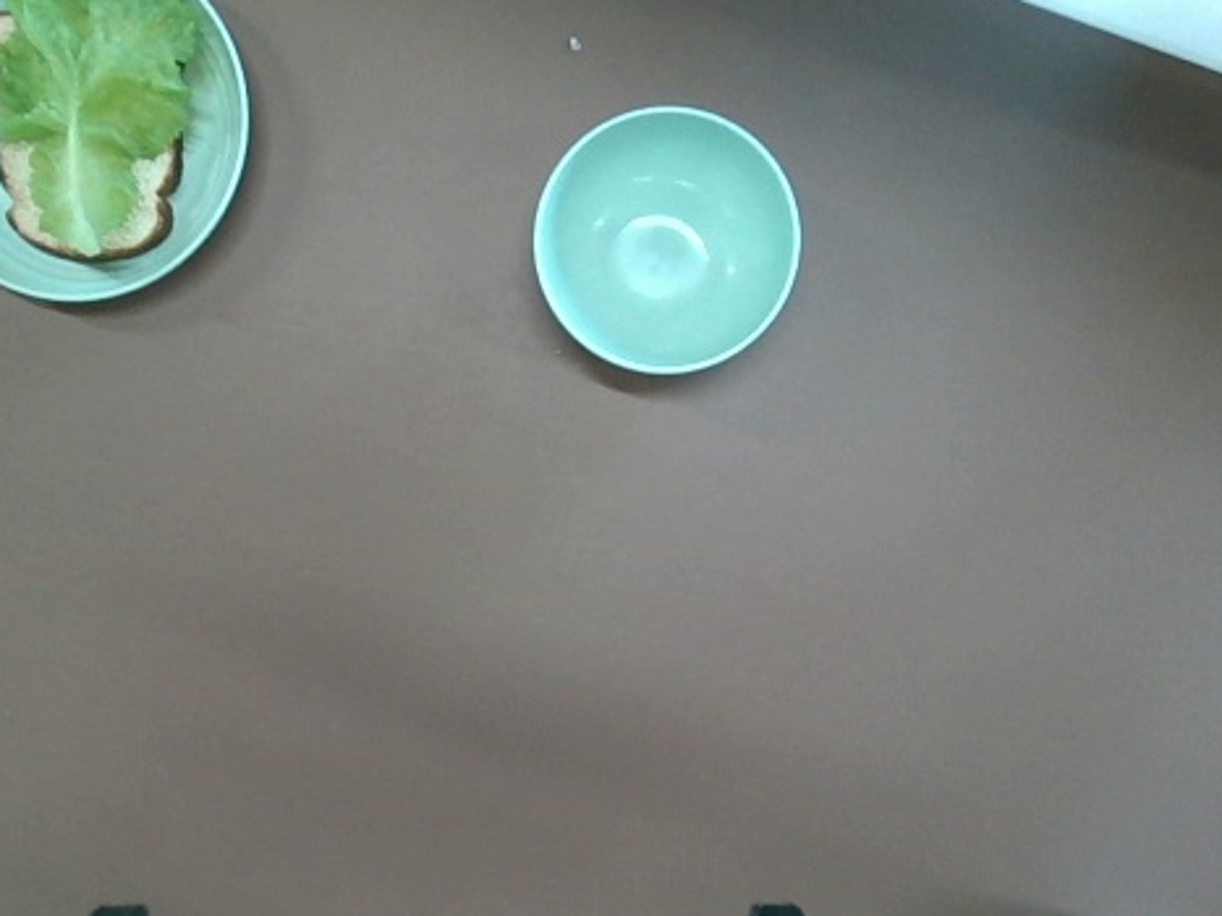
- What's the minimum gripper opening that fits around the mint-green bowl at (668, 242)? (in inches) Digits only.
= 5.3
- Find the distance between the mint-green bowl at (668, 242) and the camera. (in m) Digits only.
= 0.552
